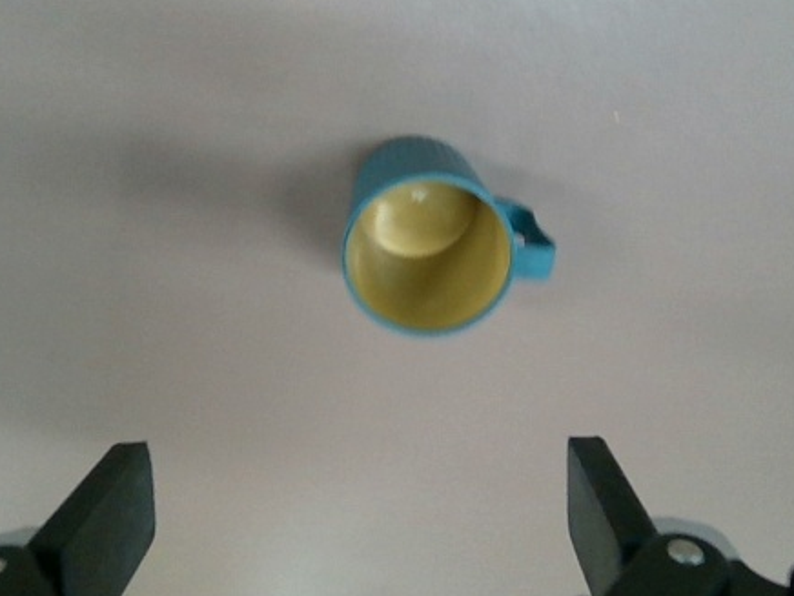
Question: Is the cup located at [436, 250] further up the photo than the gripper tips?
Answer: Yes

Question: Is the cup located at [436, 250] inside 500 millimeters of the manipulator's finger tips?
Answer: Yes

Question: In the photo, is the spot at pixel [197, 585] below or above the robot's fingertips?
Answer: Below

